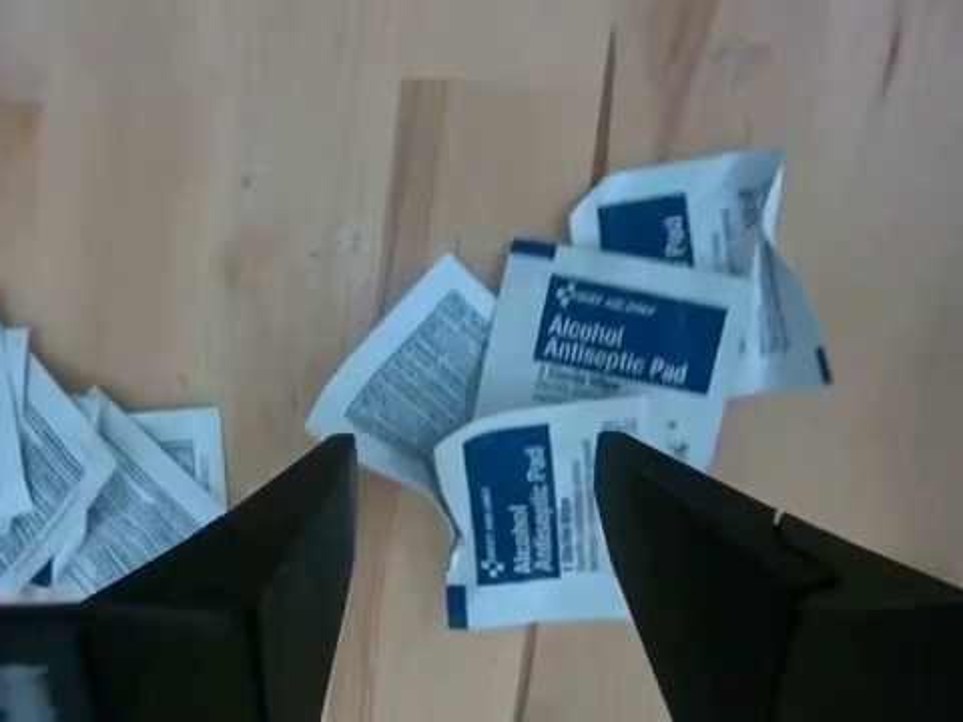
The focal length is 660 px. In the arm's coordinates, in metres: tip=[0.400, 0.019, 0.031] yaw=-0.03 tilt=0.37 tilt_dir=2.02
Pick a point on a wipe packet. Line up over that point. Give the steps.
Wipe packet: at (618, 323)
Where the gripper would land: (503, 444)
Gap right in the image ≈ 0.023 m
Gap up in the image ≈ 0.025 m
Image right, in the arm's axes = (cos(yaw), sin(yaw)) = (cos(-0.03), sin(-0.03)) = (1.000, -0.030)
Image up, in the arm's axes = (-sin(yaw), cos(yaw)) = (0.030, 1.000)
Move = gap right × image right + gap up × image up = 0.023 × (1.000, -0.030) + 0.025 × (0.030, 1.000) = (0.024, 0.024) m
Target = tip + move = (0.400, 0.019) + (0.024, 0.024) = (0.424, 0.043) m
Length of the move = √(0.024² + 0.024²) = 0.034 m
Lined up to begin with (within 0.02 m)? 0.034 ≥ 0.02, so no
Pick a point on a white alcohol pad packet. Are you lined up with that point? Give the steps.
White alcohol pad packet: at (400, 394)
Where the gripper would land: (503, 444)
Gap right in the image ≈ -0.022 m
Gap up in the image ≈ 0.009 m
Image right, in the arm's axes = (cos(yaw), sin(yaw)) = (cos(-0.03), sin(-0.03)) = (1.000, -0.030)
Image up, in the arm's axes = (-sin(yaw), cos(yaw)) = (0.030, 1.000)
Move = gap right × image right + gap up × image up = -0.022 × (1.000, -0.030) + 0.009 × (0.030, 1.000) = (-0.022, 0.010) m
Target = tip + move = (0.400, 0.019) + (-0.022, 0.010) = (0.378, 0.029) m
Length of the move = √((-0.022)² + 0.010²) = 0.024 m
Lined up (within 0.02 m)? 0.024 ≥ 0.02, so no
